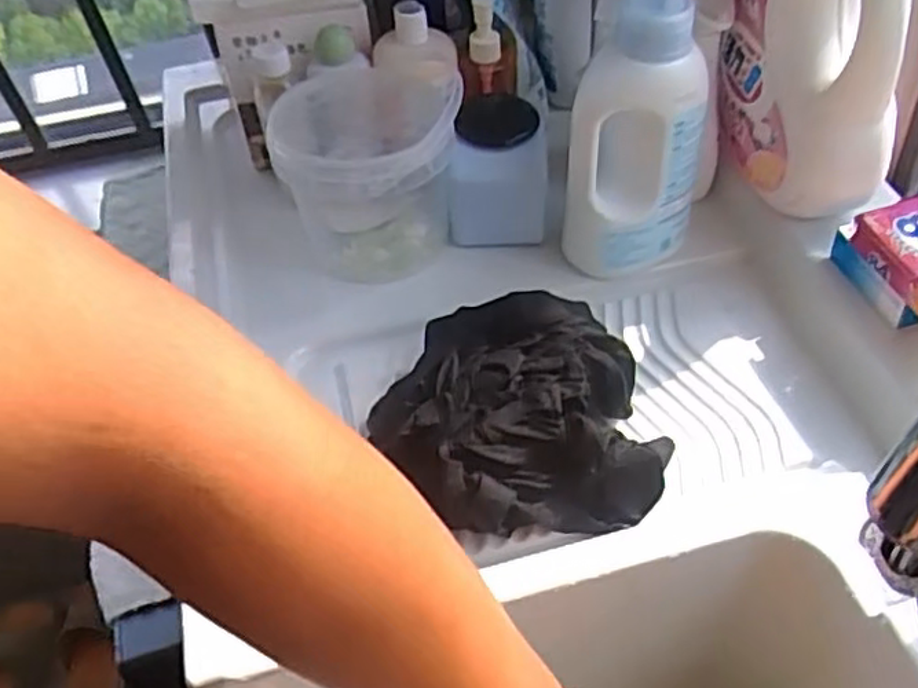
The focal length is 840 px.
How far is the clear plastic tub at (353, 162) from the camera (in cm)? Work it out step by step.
Edges: (363, 66), (365, 284)
Actual span: about 18.6 cm
Span in the image = sqrt((365 - 363)^2 + (284 - 66)^2) = 218 px
Depth = focal length * actual span / span in the image = 840 * 18.6 / 218 = 71.7 cm
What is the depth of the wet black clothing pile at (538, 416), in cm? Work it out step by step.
Edges: (368, 441), (672, 441)
Actual span: about 21.4 cm
Span in the image = 672 - 368 = 304 px
Depth = focal length * actual span / span in the image = 840 * 21.4 / 304 = 59.1 cm
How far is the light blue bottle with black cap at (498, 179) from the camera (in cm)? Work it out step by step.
Edges: (496, 92), (496, 248)
Actual span: about 14.1 cm
Span in the image = 248 - 92 = 156 px
Depth = focal length * actual span / span in the image = 840 * 14.1 / 156 = 75.9 cm
